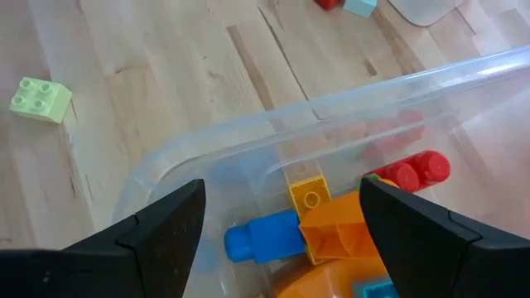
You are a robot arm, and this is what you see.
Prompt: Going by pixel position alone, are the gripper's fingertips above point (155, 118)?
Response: No.

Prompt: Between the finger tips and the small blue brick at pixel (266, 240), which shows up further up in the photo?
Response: The finger tips.

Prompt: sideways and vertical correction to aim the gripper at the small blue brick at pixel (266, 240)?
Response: Left by 9 millimetres, then down by 79 millimetres.

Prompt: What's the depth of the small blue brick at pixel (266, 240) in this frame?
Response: 201 millimetres.

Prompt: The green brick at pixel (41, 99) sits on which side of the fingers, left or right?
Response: Left.

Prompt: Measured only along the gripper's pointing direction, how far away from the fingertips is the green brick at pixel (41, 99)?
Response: 133 millimetres.

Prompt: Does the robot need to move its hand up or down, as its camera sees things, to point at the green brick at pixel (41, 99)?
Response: Up.

